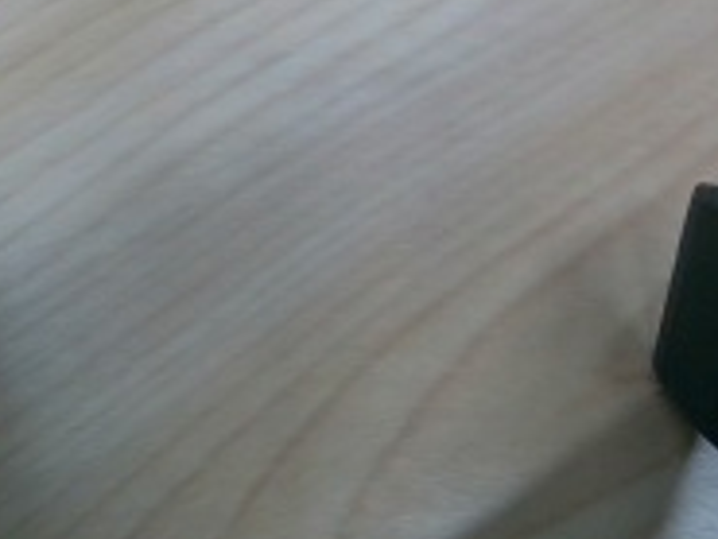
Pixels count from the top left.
Tell me if the spot at column 17, row 203 is beyond 6 centimeters from the camera.

yes

Let me know the depth of the spot at column 300, row 490. Measure in centimetres.

around 9.5 centimeters

I need to know which is nearer the camera, the spot at column 584, row 67 or the spot at column 560, row 490.

the spot at column 560, row 490

The spot at column 102, row 106 is how far from the camera in centimetres?

around 10.7 centimeters

What is the Euclidean distance between the spot at column 102, row 106 and the spot at column 560, row 490 in centimetres?

around 7.2 centimeters

